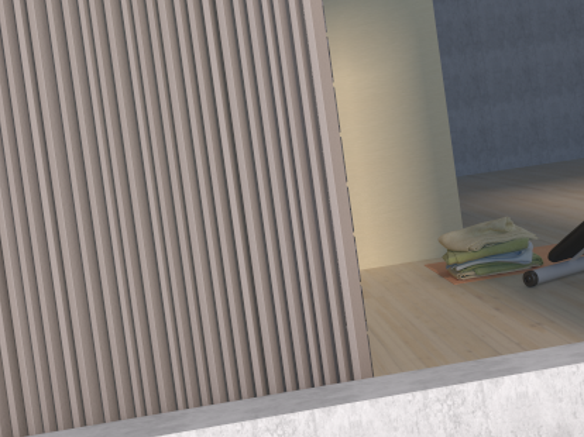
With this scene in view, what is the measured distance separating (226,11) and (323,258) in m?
0.55

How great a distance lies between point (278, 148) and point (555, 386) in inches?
29.3

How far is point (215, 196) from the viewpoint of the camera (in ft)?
8.53

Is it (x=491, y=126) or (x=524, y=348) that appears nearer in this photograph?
(x=524, y=348)

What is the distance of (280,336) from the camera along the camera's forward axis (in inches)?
104

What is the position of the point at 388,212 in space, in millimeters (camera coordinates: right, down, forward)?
(480, -31, 6204)

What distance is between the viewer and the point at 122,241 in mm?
2608

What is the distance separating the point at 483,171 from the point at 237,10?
9184 millimetres

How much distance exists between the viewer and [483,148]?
11.5 meters

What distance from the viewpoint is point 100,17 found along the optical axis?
2.57 m

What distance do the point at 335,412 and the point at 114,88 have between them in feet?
2.61

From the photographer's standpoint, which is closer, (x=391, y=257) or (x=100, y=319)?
(x=100, y=319)

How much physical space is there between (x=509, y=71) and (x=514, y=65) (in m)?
0.07

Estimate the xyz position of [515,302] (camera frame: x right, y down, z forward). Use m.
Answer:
(0.84, 0.32, 4.70)

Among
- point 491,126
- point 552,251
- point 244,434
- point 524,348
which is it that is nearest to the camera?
point 244,434

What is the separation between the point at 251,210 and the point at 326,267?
7.7 inches

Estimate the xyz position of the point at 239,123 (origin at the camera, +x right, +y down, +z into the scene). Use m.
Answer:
(-0.11, -0.20, 2.59)

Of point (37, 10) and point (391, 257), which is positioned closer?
point (37, 10)

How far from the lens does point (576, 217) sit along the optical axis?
23.1ft

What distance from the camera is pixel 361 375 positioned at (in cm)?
265

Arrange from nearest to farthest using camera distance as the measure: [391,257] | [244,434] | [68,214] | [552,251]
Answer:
[244,434], [68,214], [552,251], [391,257]

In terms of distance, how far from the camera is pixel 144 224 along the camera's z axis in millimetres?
2604

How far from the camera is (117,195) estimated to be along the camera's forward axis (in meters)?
2.58
